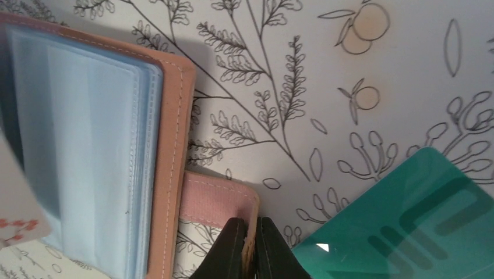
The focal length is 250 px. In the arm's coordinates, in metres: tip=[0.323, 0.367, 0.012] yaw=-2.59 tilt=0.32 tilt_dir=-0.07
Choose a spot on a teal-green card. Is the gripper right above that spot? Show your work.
Teal-green card: at (412, 232)
Going straight down, the gripper lands at: (253, 230)
Gap right in the picture ≈ 0.053 m
Gap up in the picture ≈ 0.007 m
Picture right, in the arm's axes = (cos(yaw), sin(yaw)) = (cos(-2.59), sin(-2.59)) = (-0.852, -0.524)
Picture up, in the arm's axes = (-sin(yaw), cos(yaw)) = (0.524, -0.852)
Move = gap right · picture right + gap up · picture up = 0.053 · (-0.852, -0.524) + 0.007 · (0.524, -0.852) = (-0.041, -0.034) m
Goal = tip + move = (0.323, 0.367) + (-0.041, -0.034) = (0.282, 0.333) m
Distance to move = √((-0.041)² + (-0.034)²) = 0.053 m
Lined up (within 0.02 m)? 0.053 ≥ 0.02, so no
